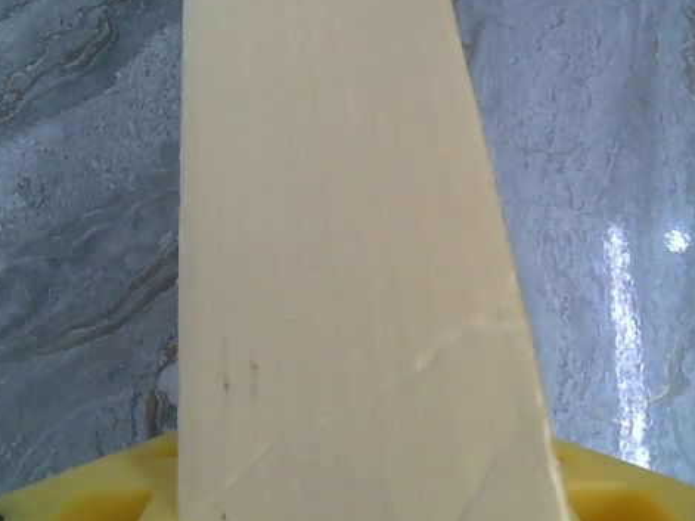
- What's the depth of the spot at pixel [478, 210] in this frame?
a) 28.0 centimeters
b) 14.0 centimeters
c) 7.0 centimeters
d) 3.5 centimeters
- c
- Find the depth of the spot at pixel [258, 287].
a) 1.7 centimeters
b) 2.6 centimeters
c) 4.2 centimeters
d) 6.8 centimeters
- d
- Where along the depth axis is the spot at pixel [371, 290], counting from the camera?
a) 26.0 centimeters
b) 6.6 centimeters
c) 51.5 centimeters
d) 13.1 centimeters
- b
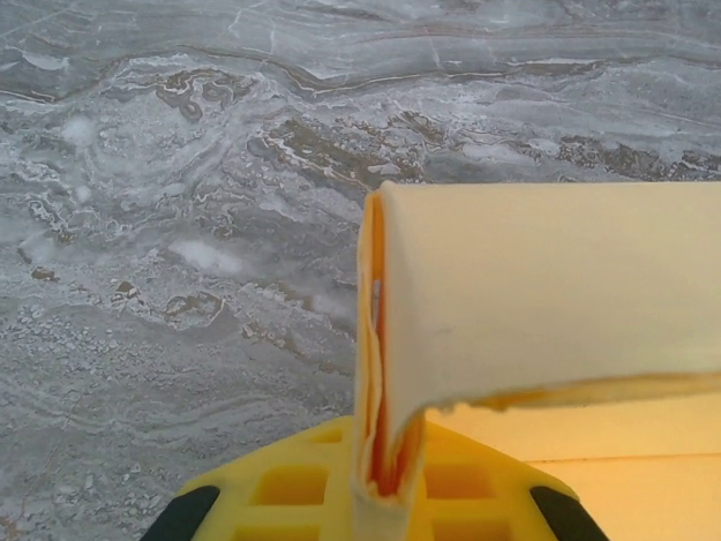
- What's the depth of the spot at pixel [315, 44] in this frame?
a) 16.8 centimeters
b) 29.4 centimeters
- b
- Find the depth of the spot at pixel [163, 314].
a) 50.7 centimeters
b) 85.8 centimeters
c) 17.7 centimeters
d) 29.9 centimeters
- c
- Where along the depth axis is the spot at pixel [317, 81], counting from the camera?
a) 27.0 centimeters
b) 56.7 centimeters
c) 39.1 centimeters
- a
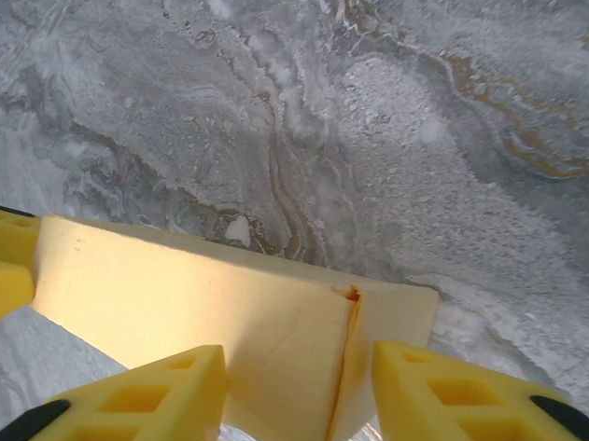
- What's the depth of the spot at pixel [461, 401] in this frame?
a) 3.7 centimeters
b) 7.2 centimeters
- b
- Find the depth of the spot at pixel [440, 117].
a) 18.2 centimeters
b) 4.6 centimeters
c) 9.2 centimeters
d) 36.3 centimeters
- a
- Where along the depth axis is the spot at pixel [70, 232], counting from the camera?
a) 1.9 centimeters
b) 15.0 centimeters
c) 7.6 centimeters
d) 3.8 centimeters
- b
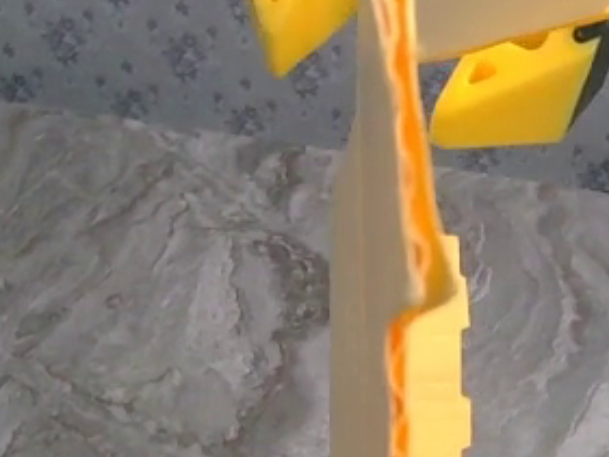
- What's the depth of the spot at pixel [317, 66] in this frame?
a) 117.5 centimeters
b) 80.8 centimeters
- b
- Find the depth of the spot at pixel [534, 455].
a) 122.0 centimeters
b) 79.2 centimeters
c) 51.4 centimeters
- c
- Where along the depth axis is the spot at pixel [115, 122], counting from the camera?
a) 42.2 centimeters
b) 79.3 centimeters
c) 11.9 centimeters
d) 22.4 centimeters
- b
